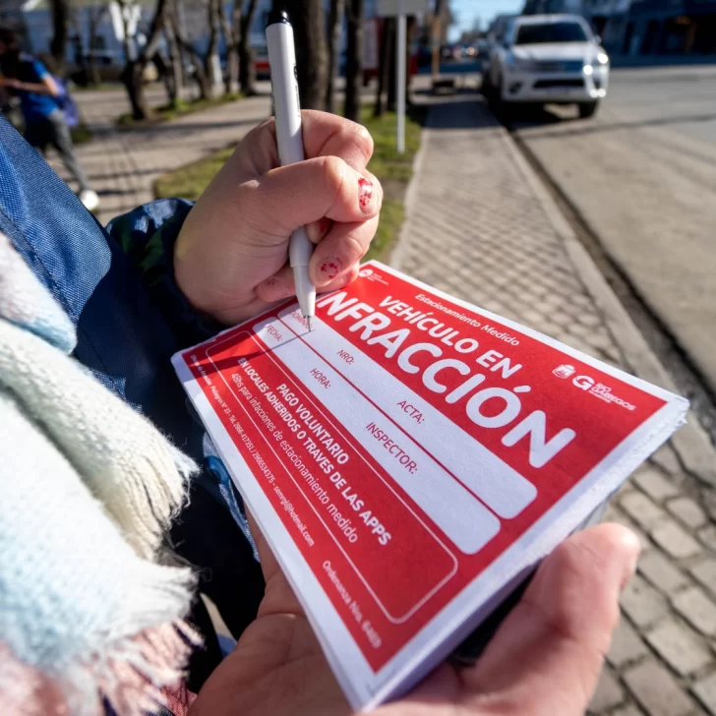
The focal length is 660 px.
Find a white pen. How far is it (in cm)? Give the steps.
Pixel: (289, 144)
Opposite edges: (277, 11), (310, 329)
Size in pixels = √((310 − 277)² + (329 − 11)²) = 320 px
Physical size ≈ 13.2 cm
Distance from the camera = focal length × physical size ÷ size in pixels = 660 × 13.2 ÷ 320 = 27.2 cm
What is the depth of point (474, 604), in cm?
18.5
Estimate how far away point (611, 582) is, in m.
0.191
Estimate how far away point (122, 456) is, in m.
0.207
